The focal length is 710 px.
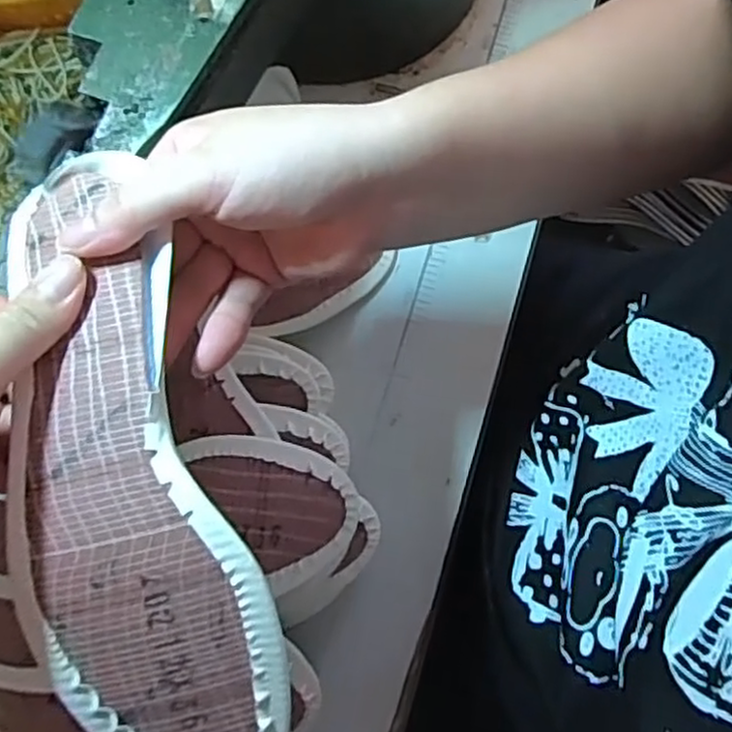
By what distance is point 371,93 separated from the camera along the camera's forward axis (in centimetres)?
47.6

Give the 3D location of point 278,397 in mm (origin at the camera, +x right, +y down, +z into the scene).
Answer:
(-48, 15, 399)

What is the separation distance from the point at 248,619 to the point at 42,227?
16.0cm

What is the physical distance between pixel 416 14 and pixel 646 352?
31.4 centimetres

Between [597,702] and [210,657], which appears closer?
[210,657]

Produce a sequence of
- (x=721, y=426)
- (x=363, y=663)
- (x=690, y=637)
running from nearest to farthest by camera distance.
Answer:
(x=690, y=637), (x=721, y=426), (x=363, y=663)

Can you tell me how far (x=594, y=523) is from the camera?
325 mm

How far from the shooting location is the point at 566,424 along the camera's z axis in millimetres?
366

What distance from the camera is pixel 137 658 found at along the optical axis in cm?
24.9

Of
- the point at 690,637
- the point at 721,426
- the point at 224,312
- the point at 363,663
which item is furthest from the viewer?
the point at 363,663

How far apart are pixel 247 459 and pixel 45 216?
0.145 m

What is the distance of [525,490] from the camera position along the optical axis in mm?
390

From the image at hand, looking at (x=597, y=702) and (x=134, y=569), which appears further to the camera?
(x=597, y=702)

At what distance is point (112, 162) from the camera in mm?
272

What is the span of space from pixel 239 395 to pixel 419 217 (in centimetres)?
14.9

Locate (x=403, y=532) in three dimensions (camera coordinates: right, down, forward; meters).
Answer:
(0.022, 0.094, 0.434)

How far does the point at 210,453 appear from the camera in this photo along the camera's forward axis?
341 mm

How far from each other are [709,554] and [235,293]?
18.7 cm

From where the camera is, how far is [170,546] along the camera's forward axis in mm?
245

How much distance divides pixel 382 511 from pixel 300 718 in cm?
11.1

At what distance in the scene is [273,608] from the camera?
0.251m

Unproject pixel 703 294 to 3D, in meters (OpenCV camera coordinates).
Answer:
(0.128, -0.028, 0.267)

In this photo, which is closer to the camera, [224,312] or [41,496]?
[41,496]
